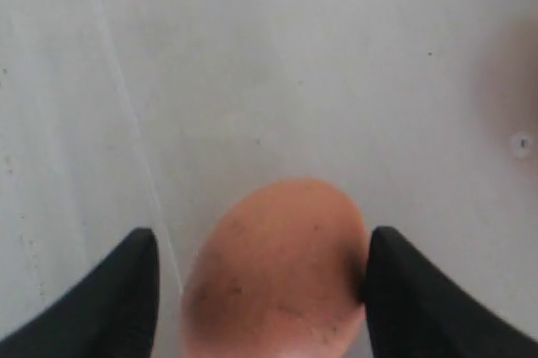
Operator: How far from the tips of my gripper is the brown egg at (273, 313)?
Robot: 1.3 centimeters
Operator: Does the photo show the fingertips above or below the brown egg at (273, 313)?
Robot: above
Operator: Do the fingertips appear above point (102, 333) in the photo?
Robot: yes
